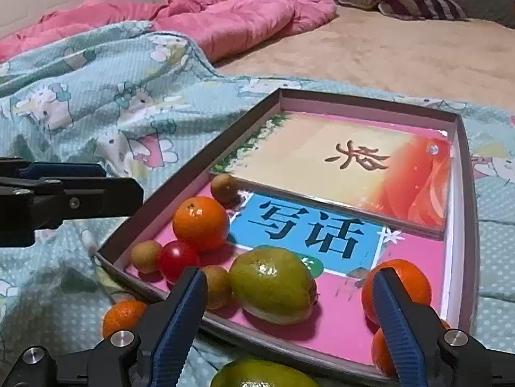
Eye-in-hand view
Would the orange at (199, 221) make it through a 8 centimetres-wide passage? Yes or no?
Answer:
Yes.
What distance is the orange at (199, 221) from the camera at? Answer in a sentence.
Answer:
The estimated depth of the orange at (199, 221) from the camera is 20.9 centimetres.
